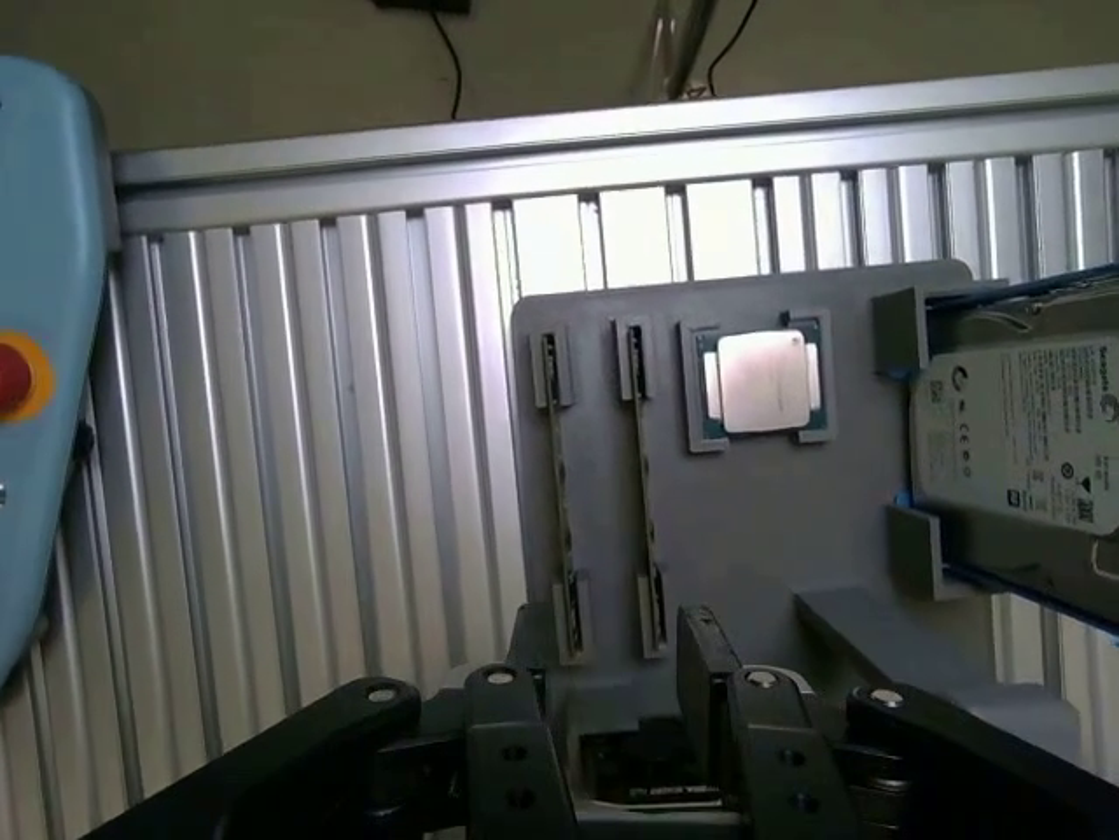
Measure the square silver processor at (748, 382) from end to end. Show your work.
Actual size ≈ 4.8 cm
Endpoints: (707, 386), (818, 376)
Size in pixels = √((818 - 707)² + (386 - 376)²) = 111 px
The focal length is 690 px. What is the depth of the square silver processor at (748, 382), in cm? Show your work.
Depth = focal length · actual size / size in pixels = 690 · 4.8 / 111 = 29.8 cm
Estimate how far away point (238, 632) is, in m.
0.321
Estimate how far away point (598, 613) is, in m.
0.312
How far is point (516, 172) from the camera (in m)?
0.313
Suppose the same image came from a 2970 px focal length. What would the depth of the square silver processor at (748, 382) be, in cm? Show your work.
Depth = focal length · actual size / size in pixels = 2970 · 4.8 / 111 = 128.4 cm
